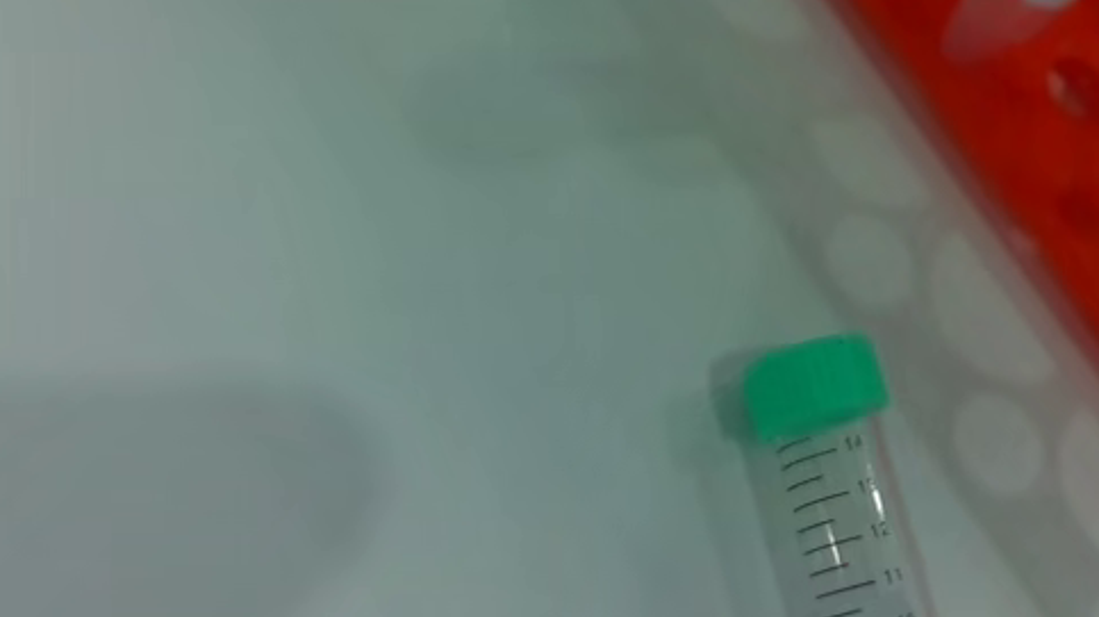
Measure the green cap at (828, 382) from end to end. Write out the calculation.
Actual size ≈ 2.0 cm
Endpoints: (746, 406), (880, 367)
Size in pixels = √((880 − 746)² + (406 − 367)²) = 140 px
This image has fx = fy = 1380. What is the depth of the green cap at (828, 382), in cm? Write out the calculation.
Depth = focal length × actual size ÷ size in pixels = 1380 × 2.0 ÷ 140 = 19.7 cm
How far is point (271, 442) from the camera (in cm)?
18.4
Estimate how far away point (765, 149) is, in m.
0.23
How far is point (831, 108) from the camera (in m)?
0.24
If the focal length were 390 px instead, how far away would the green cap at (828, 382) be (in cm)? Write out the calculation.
Depth = focal length × actual size ÷ size in pixels = 390 × 2.0 ÷ 140 = 5.6 cm
